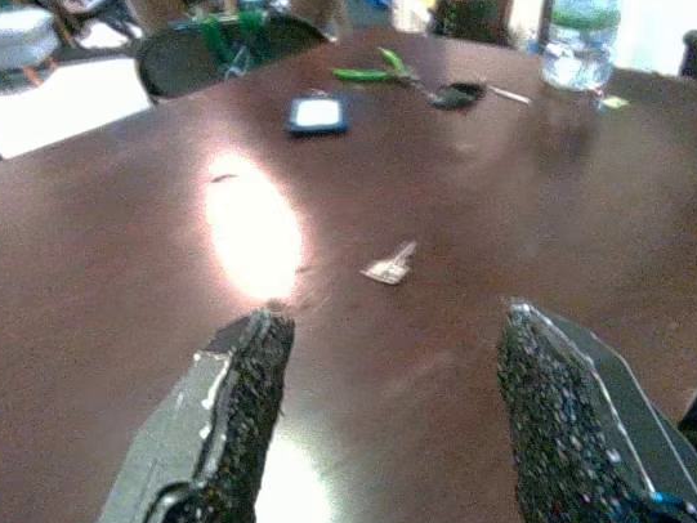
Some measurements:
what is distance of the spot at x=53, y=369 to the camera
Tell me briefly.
11.8 in or so.
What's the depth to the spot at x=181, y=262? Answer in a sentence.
I'd estimate 14.9 in.
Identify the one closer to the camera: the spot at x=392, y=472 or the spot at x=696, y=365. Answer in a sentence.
The spot at x=392, y=472 is nearer.
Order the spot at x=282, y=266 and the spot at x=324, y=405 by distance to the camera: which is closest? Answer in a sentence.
The spot at x=324, y=405 is closer to the camera.
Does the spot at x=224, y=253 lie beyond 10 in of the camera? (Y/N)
Y.
